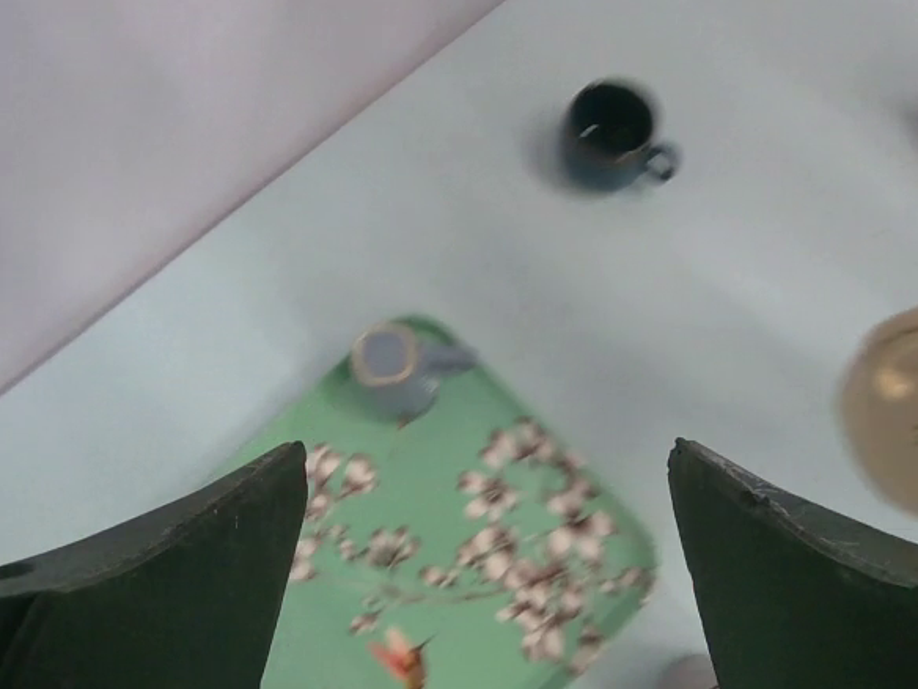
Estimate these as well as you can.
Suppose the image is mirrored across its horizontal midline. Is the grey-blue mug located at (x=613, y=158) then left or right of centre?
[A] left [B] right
[B]

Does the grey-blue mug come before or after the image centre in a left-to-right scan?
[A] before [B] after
[B]

